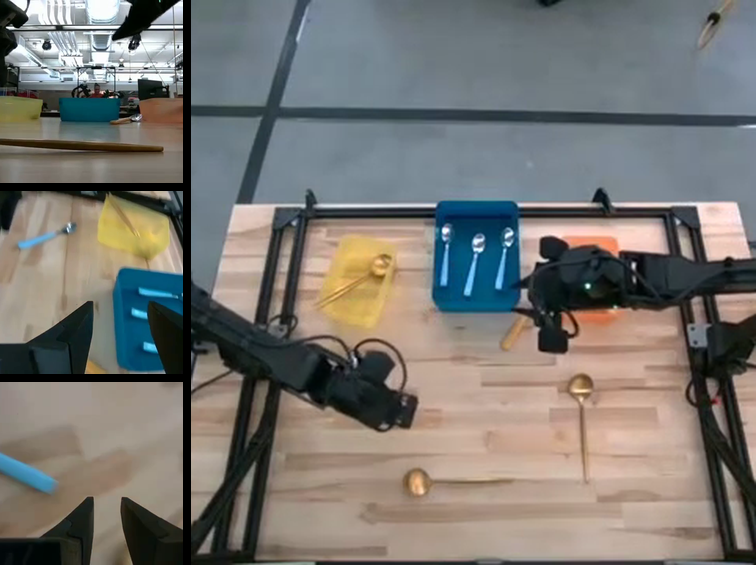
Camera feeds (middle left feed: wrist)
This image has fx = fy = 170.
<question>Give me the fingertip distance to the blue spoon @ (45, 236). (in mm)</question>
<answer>Estimated at 361 mm.</answer>
